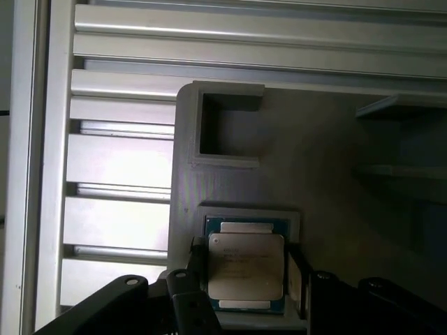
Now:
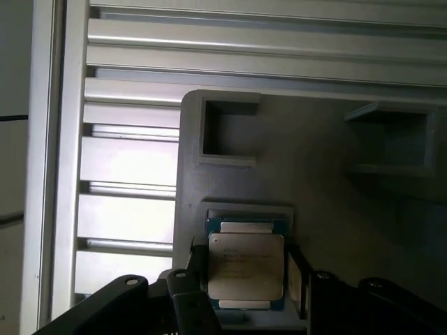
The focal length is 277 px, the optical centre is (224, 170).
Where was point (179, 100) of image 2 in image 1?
[175, 94]
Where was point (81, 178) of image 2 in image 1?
[67, 179]
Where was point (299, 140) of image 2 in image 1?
[306, 138]
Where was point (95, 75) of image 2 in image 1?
[84, 67]
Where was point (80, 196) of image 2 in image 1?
[67, 199]
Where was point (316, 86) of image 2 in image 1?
[324, 80]
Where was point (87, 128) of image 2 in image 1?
[75, 124]
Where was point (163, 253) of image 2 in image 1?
[156, 261]
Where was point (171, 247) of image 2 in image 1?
[165, 254]
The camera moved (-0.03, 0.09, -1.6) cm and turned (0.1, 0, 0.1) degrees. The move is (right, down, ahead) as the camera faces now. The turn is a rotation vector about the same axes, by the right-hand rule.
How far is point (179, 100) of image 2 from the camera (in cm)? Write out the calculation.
Match in image 1: (175, 94)
Lens distortion: small
With the camera's turn undone = (175, 94) rotated by (-0.1, 0, -0.1) degrees = (175, 95)
Shift in y = 95 - 100 = -5 px, too small to triangulate
Depth ≈ 18.7 cm
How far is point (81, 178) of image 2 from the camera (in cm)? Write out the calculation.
Match in image 1: (67, 179)
Lens distortion: small
With the camera's turn undone = (67, 179) rotated by (-0.1, 0, -0.1) degrees = (67, 180)
Shift in x = 67 - 81 = -14 px
Pixels from centre = 67 - 224 = -157 px
Depth = (focal length * move right - pixels from centre * move ahead) / shift = (277 * (-0.03) - (-157) * (-1.6)) / (-14) = (-8.31 - 251.2) / (-14) = -259.51 / (-14) = 18.5 cm
